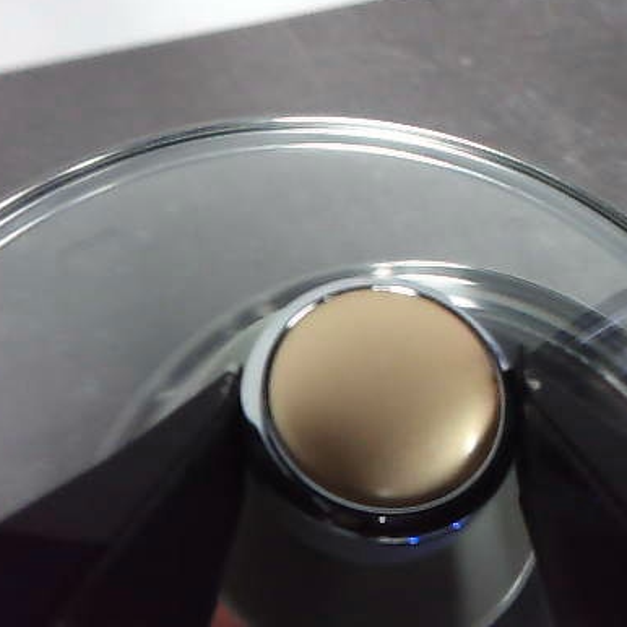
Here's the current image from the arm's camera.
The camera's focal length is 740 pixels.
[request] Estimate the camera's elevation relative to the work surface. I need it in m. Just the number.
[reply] 0.391
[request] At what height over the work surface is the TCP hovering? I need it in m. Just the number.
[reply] 0.275
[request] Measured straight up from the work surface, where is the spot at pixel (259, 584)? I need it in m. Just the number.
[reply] 0.266
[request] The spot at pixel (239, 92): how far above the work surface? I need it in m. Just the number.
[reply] 0.000
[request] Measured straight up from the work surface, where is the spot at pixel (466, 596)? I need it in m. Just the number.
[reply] 0.257
